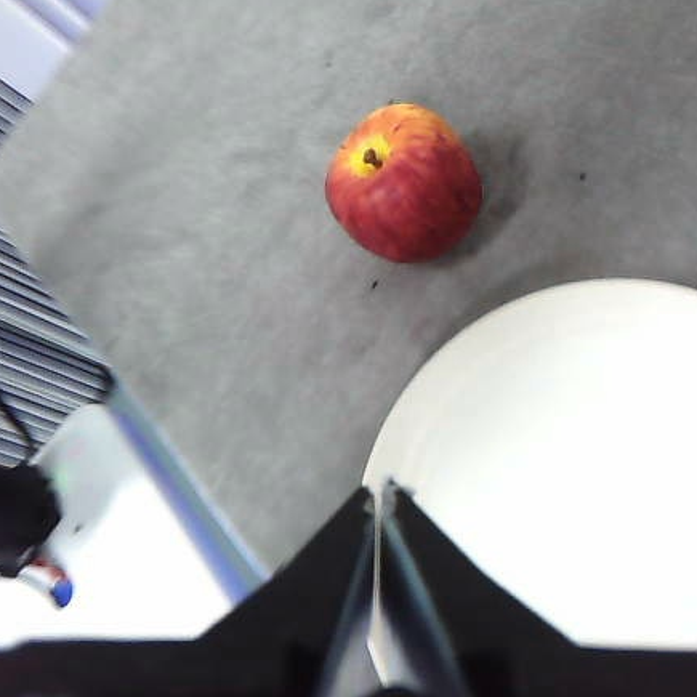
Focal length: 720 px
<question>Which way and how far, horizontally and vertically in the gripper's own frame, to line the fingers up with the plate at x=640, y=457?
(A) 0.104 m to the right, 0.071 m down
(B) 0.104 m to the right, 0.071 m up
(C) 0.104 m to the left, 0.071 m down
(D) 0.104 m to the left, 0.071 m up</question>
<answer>(A) 0.104 m to the right, 0.071 m down</answer>
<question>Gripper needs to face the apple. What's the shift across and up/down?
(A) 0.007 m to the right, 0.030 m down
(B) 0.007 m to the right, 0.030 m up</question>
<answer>(B) 0.007 m to the right, 0.030 m up</answer>
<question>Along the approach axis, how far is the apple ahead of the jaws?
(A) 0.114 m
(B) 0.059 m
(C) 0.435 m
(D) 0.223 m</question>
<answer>(D) 0.223 m</answer>
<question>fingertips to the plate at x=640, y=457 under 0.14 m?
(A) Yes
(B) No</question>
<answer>(B) No</answer>
